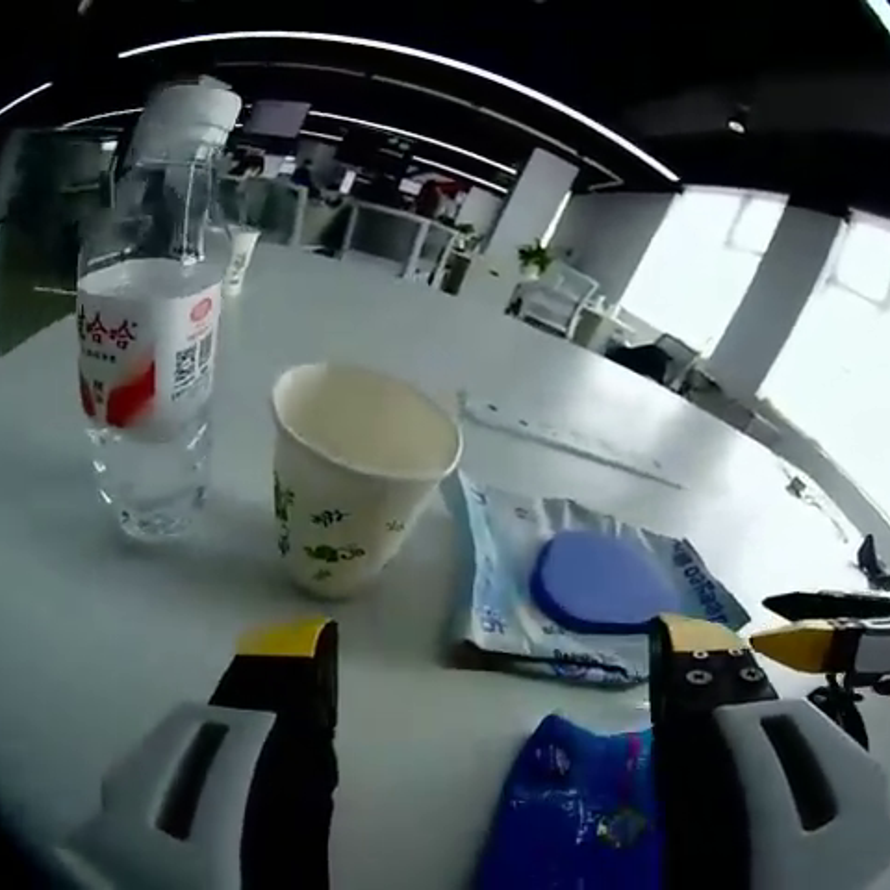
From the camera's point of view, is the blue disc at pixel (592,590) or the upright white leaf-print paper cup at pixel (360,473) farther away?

The farther one is the blue disc.

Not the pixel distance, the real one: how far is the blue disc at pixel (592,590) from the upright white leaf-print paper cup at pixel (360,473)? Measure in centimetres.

Around 15.5 centimetres.

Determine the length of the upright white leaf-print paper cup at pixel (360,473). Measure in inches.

My estimate is 3.4 inches.

